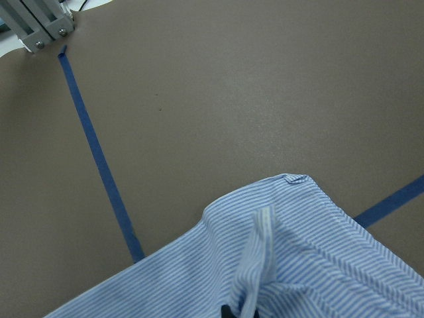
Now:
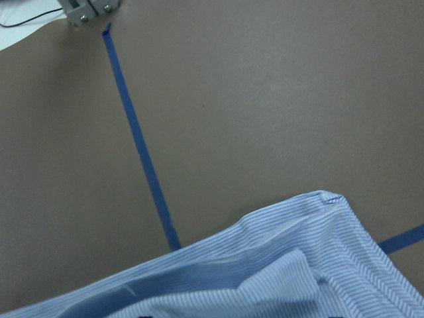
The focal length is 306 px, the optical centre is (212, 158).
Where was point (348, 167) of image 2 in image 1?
[311, 146]
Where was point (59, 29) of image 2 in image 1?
[16, 59]
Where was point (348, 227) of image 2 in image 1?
[319, 204]
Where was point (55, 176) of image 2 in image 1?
[11, 201]
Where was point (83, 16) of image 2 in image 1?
[38, 42]
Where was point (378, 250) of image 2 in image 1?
[354, 223]
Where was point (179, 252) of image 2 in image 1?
[143, 262]
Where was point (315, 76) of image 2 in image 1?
[268, 66]
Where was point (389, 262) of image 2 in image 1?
[368, 235]
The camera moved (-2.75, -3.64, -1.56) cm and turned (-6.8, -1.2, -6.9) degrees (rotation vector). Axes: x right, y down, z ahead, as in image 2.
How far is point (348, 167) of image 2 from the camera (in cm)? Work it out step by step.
Same point in image 1: (311, 146)
Lens distortion: small
Corrected for the turn = (311, 146) rotated by (6.8, 1.2, 6.9) degrees = (322, 122)
Shift in y = 122 - 167 = -45 px
Pixels from centre = 122 - 158 = -36 px
Depth = (focal length * move down - pixels from centre * move ahead) / shift = (306 * (-3.64) - (-36) * (-1.56)) / (-45) = (-1113.84 - 56.16) / (-45) = -1170 / (-45) = 26.0 cm
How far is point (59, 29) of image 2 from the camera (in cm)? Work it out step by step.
Same point in image 1: (16, 59)
Lens distortion: small
Corrected for the turn = (16, 59) rotated by (6.8, 1.2, 6.9) degrees = (31, -5)
Shift in y = -5 - 29 = -34 px
Pixels from centre = -5 - 158 = -163 px
Depth = (focal length * move down - pixels from centre * move ahead) / shift = (306 * (-3.64) - (-163) * (-1.56)) / (-34) = (-1113.84 - 254.28) / (-34) = -1368.12 / (-34) = 40.2 cm
